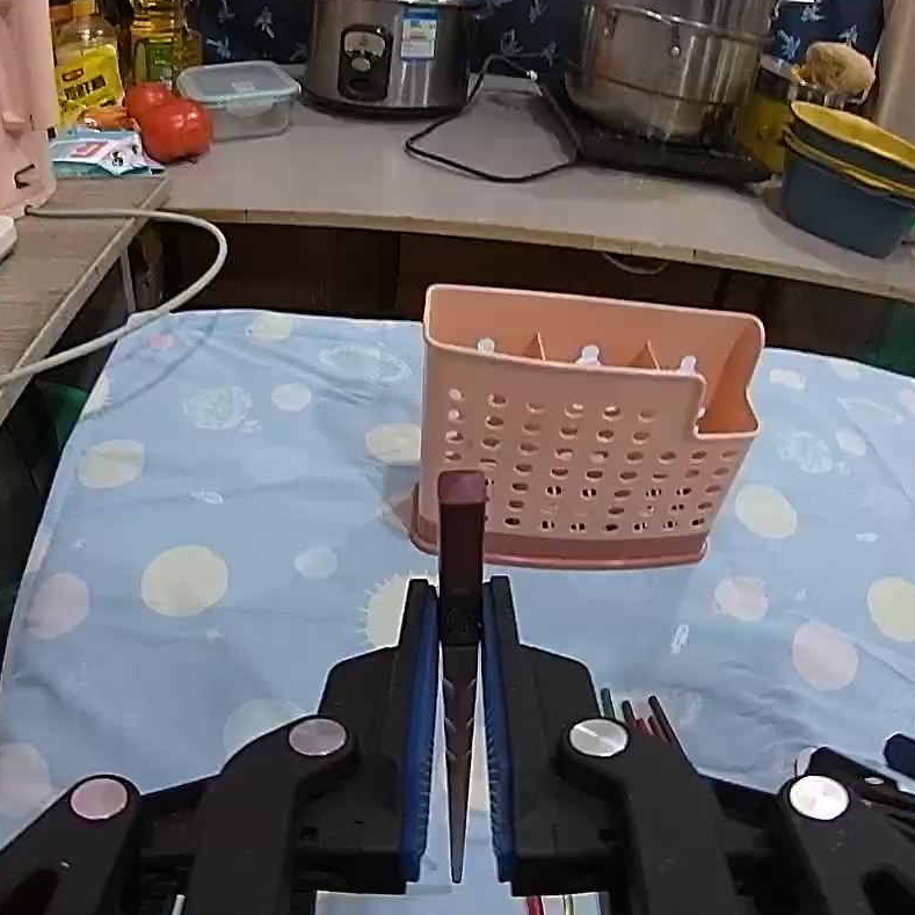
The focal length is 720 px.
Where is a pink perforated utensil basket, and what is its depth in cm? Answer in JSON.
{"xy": [608, 421], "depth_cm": 34.7}
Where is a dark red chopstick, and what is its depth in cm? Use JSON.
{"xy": [537, 914], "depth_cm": 25.6}
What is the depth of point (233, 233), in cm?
79.3
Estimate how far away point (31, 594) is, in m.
0.362
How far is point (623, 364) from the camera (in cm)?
40.2
